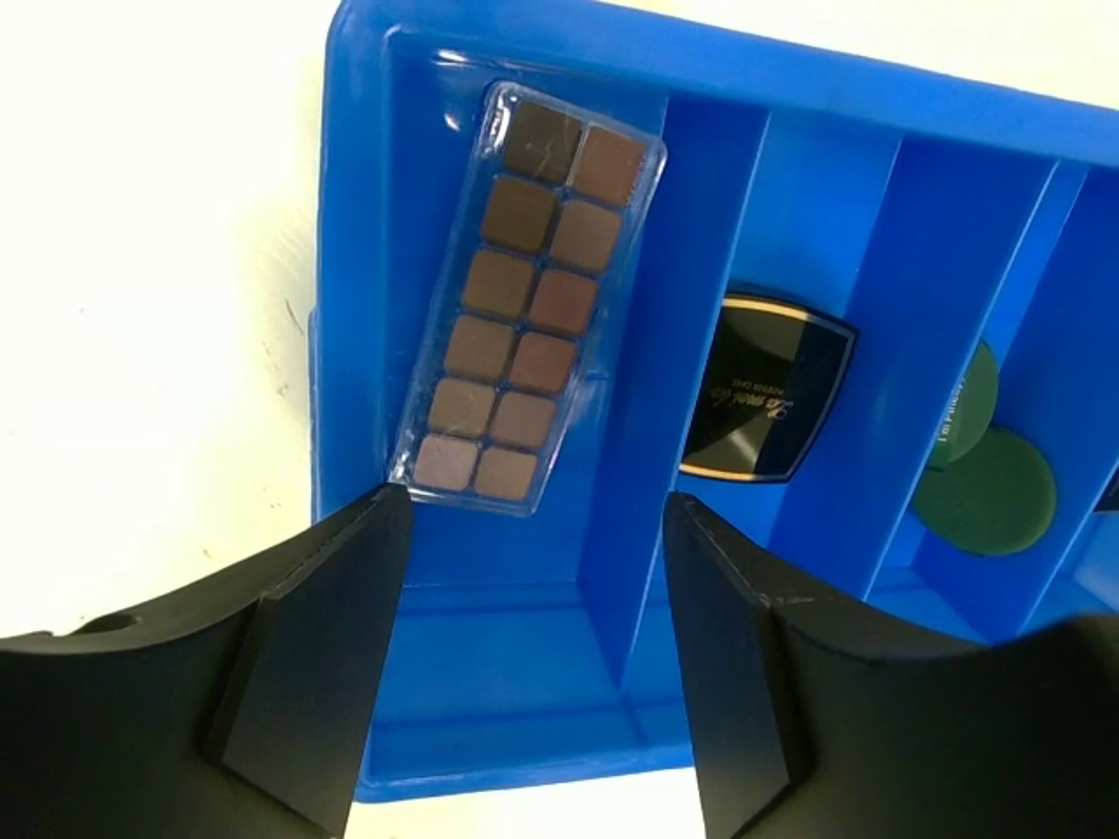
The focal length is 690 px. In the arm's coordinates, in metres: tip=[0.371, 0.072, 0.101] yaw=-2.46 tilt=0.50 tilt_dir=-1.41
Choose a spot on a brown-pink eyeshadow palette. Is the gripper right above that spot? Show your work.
Brown-pink eyeshadow palette: pixel (527, 306)
Going straight down, the gripper lands at: (476, 374)
Offset right in the image ≈ 0.017 m
Offset up in the image ≈ 0.021 m
Image right, in the arm's axes = (cos(yaw), sin(yaw)) = (cos(-2.46), sin(-2.46)) = (-0.777, -0.630)
Image up, in the arm's axes = (-sin(yaw), cos(yaw)) = (0.630, -0.777)
Move = offset right × image right + offset up × image up = 0.017 × (-0.777, -0.630) + 0.021 × (0.630, -0.777) = (0.000, -0.027) m
Target = tip + move = (0.371, 0.072) + (0.000, -0.027) = (0.371, 0.045) m
Length of the move = √(0.000² + (-0.027)²) = 0.027 m
Lined up (within 0.02 m)? 0.027 ≥ 0.02, so no
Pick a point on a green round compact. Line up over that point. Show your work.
Green round compact: pixel (988, 492)
Going straight down, the gripper lands at: (476, 374)
Offset right in the image ≈ 0.195 m
Offset up in the image ≈ -0.059 m
Image right, in the arm's axes = (cos(yaw), sin(yaw)) = (cos(-2.46), sin(-2.46)) = (-0.777, -0.630)
Image up, in the arm's axes = (-sin(yaw), cos(yaw)) = (0.630, -0.777)
Move = offset right × image right + offset up × image up = 0.195 × (-0.777, -0.630) + (-0.059) × (0.630, -0.777) = (-0.189, -0.077) m
Target = tip + move = (0.371, 0.072) + (-0.189, -0.077) = (0.182, -0.005) m
Length of the move = √((-0.189)² + (-0.077)²) = 0.204 m
Lined up already (within 0.02 m)? 0.204 ≥ 0.02, so no
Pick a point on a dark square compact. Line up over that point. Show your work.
Dark square compact: pixel (764, 390)
Going straight down, the gripper lands at: (476, 374)
Offset right in the image ≈ 0.094 m
Offset up in the image ≈ -0.009 m
Image right, in the arm's axes = (cos(yaw), sin(yaw)) = (cos(-2.46), sin(-2.46)) = (-0.777, -0.630)
Image up, in the arm's axes = (-sin(yaw), cos(yaw)) = (0.630, -0.777)
Move = offset right × image right + offset up × image up = 0.094 × (-0.777, -0.630) + (-0.009) × (0.630, -0.777) = (-0.079, -0.052) m
Target = tip + move = (0.371, 0.072) + (-0.079, -0.052) = (0.292, 0.020) m
Length of the move = √((-0.079)² + (-0.052)²) = 0.095 m
Lined up already (within 0.02 m)? 0.095 ≥ 0.02, so no
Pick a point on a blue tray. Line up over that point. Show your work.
Blue tray: pixel (700, 53)
Going straight down, the gripper lands at: (476, 374)
Offset right in the image ≈ 0.032 m
Offset up in the image ≈ 0.087 m
Image right, in the arm's axes = (cos(yaw), sin(yaw)) = (cos(-2.46), sin(-2.46)) = (-0.777, -0.630)
Image up, in the arm's axes = (-sin(yaw), cos(yaw)) = (0.630, -0.777)
Move = offset right × image right + offset up × image up = 0.032 × (-0.777, -0.630) + 0.087 × (0.630, -0.777) = (0.030, -0.088) m
Target = tip + move = (0.371, 0.072) + (0.030, -0.088) = (0.401, -0.016) m
Length of the move = √(0.030² + (-0.088)²) = 0.093 m
Lined up already (within 0.02 m)? 0.093 ≥ 0.02, so no
